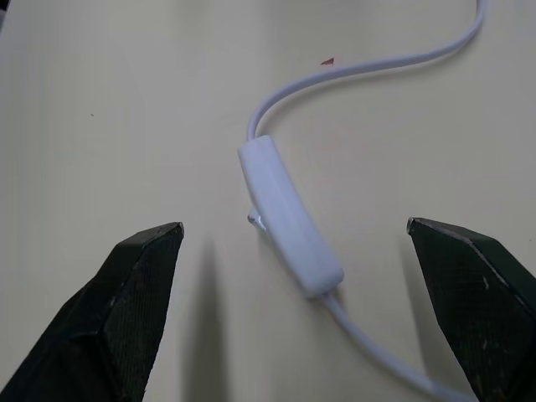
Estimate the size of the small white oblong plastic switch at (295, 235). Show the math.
Real size ≈ 5.7 cm
Edge pixels: (246, 143), (326, 291)
Apparent size = sqrt((326 - 246)^2 + (291 - 143)^2) = 168 px
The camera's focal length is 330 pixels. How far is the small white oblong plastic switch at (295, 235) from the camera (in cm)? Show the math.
Depth = focal length * real size / apparent size = 330 * 5.7 / 168 = 11.2 cm
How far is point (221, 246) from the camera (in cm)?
13.0
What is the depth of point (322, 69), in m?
0.157
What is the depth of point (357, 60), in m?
0.159
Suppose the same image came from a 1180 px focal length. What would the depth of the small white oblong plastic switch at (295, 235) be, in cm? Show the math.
Depth = focal length * real size / apparent size = 1180 * 5.7 / 168 = 40.0 cm
